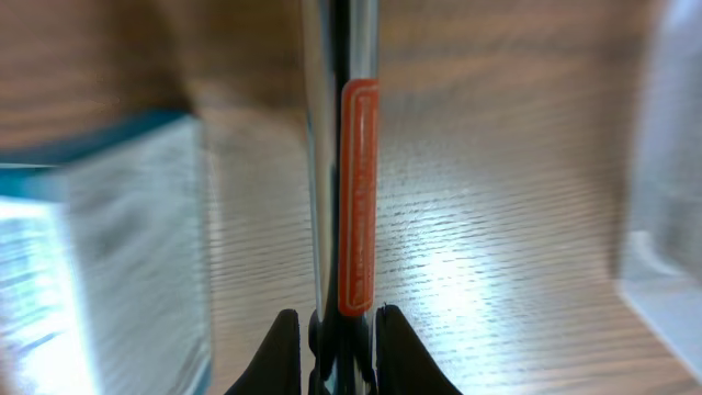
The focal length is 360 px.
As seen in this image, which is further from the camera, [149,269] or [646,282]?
[646,282]

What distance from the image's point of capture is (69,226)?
0.08 m

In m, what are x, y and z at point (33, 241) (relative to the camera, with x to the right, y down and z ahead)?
(-0.075, 0.010, 0.082)

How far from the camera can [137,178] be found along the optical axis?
0.11 meters

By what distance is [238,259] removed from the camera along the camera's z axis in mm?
176

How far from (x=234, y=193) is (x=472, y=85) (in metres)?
0.11

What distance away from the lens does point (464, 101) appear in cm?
14.8

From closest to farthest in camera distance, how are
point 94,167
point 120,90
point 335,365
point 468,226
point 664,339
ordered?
point 335,365 → point 94,167 → point 120,90 → point 468,226 → point 664,339

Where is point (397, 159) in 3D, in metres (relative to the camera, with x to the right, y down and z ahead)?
(0.020, -0.017, 0.157)

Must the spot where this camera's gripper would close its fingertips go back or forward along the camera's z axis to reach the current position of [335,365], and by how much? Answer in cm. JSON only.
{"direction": "back", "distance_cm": 2.8}

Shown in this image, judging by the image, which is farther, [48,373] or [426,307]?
[426,307]

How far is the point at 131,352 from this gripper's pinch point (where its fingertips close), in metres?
0.07

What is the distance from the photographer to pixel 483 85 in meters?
0.15

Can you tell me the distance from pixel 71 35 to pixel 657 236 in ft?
0.90

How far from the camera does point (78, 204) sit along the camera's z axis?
84mm

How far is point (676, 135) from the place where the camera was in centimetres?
15.5

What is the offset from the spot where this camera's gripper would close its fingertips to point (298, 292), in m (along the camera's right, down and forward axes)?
(-0.027, 0.015, 0.089)

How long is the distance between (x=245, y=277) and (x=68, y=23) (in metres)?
0.13

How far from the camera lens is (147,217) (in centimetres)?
11.4

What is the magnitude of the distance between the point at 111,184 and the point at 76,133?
0.08 meters

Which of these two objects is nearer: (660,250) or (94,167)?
(94,167)

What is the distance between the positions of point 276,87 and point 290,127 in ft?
0.06

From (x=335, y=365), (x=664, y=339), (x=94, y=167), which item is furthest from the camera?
(x=664, y=339)

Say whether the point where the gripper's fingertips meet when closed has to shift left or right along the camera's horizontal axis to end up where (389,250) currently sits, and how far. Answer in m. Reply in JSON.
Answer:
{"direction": "right", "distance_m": 0.019}

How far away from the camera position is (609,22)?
0.450ft

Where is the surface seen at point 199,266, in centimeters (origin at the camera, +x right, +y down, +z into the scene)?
(-7.1, 3.1, 16.3)

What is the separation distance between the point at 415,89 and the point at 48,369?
0.494ft
